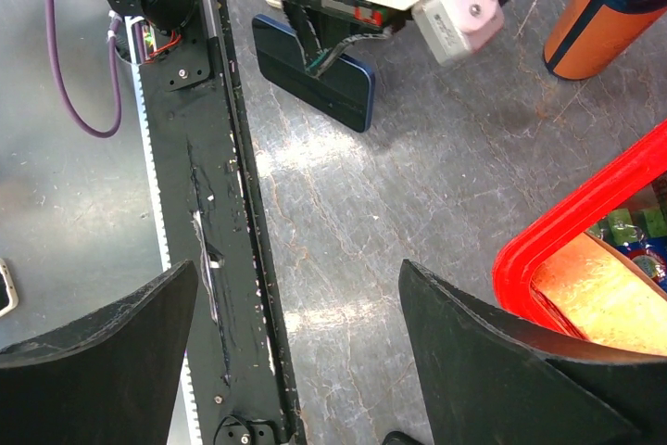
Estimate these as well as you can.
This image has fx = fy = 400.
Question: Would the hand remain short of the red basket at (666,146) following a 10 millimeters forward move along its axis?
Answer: yes

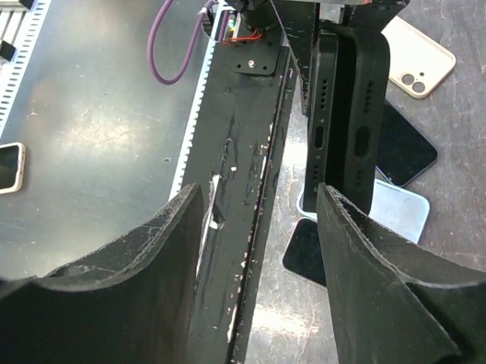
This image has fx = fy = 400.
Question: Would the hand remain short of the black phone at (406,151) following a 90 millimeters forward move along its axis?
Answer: yes

